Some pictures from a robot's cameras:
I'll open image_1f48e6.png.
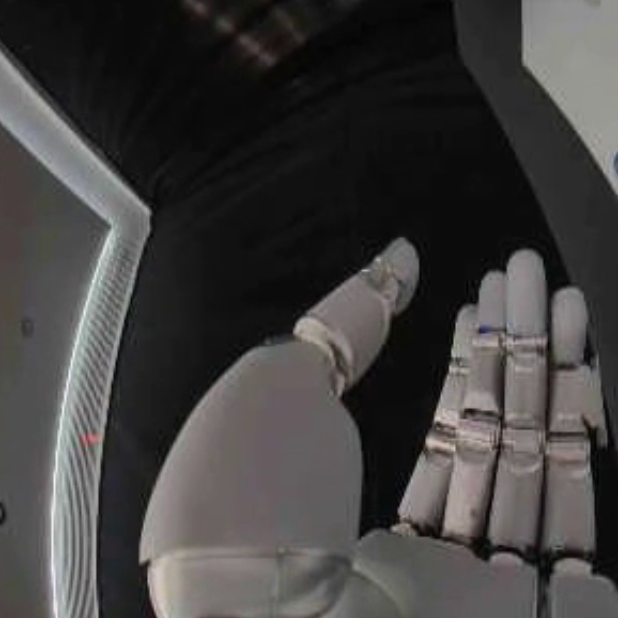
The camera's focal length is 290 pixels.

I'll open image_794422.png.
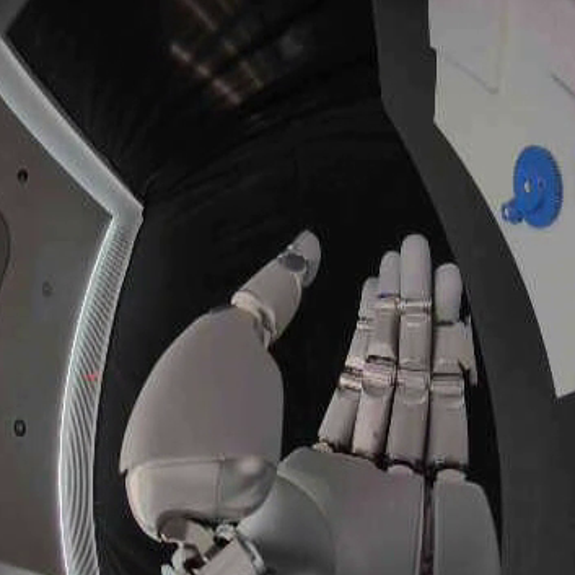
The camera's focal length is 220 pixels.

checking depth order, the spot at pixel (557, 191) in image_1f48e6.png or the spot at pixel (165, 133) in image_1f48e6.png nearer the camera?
spot at pixel (557, 191) in image_1f48e6.png

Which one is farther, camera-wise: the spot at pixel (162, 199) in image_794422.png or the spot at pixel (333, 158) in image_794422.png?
spot at pixel (162, 199) in image_794422.png

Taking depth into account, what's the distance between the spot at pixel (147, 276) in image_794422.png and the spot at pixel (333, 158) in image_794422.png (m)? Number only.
1.29

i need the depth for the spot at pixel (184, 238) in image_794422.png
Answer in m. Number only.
1.30

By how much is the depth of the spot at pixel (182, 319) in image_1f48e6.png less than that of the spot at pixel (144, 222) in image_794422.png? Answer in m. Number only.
0.23

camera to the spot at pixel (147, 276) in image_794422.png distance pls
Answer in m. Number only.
1.36

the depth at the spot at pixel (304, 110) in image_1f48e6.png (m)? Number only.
1.29

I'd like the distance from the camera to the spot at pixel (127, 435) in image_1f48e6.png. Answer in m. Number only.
1.39

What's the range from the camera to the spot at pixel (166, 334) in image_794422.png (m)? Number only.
1.14

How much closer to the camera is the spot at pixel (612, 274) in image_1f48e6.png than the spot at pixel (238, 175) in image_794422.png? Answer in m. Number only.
1.09

